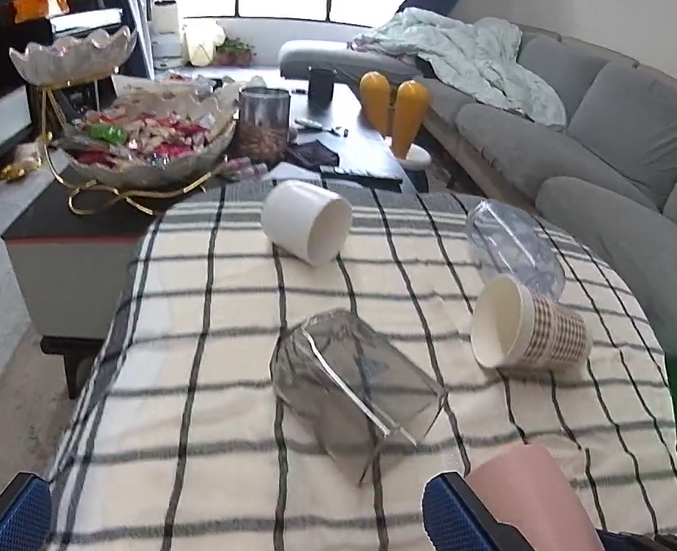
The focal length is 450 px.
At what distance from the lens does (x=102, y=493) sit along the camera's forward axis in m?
0.203

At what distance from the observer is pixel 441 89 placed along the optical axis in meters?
2.043

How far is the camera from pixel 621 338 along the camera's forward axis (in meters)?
0.425

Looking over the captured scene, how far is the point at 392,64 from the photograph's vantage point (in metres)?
2.365

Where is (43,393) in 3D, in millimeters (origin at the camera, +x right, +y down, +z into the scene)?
(-623, 240, 784)

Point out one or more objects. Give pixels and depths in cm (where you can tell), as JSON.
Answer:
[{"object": "grey sofa", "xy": [645, 143]}, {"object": "snack bowl", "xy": [148, 140], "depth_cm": 64.6}]

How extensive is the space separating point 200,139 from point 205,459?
1.867ft

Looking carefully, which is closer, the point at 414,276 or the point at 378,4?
the point at 414,276

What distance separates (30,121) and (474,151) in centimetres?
207.6

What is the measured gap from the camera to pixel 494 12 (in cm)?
292.5

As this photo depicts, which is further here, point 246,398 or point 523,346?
point 523,346

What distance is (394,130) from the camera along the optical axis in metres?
1.428

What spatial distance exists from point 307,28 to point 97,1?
226.7cm

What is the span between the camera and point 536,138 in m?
1.430

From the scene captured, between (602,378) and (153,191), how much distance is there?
1.985 ft

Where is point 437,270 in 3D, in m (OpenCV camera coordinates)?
(0.101, -0.008, 0.451)

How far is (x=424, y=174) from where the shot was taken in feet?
5.394

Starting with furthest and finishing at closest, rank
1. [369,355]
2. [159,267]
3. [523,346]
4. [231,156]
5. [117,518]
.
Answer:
[231,156]
[159,267]
[523,346]
[369,355]
[117,518]
